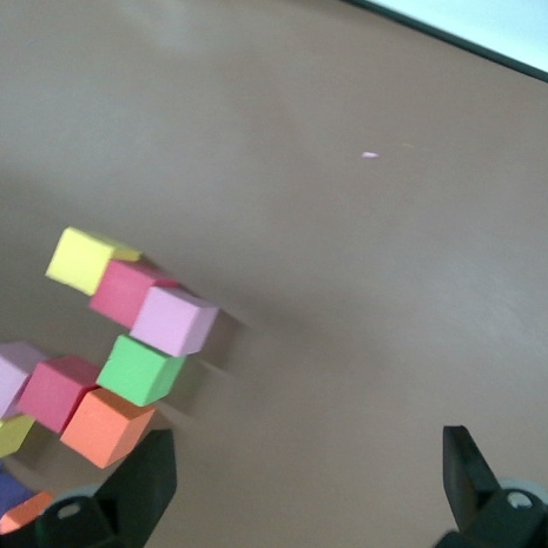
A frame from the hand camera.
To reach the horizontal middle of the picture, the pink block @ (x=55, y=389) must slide right.
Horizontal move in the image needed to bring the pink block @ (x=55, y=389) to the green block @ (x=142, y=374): right.
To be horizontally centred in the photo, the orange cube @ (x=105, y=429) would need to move right.
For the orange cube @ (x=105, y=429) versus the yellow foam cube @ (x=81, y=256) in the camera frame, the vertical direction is down.
